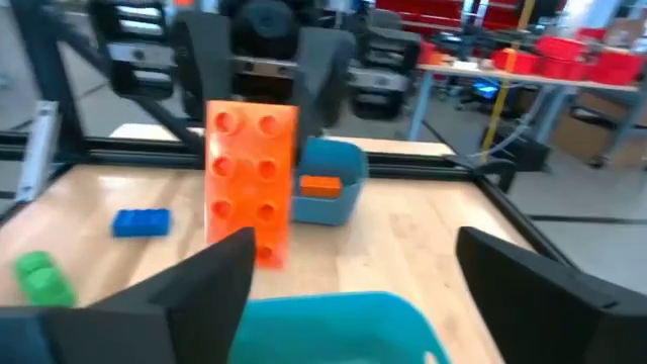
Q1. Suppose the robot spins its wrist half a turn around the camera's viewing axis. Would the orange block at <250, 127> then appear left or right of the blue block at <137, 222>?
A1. left

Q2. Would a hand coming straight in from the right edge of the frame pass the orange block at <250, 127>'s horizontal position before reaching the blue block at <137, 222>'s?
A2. yes

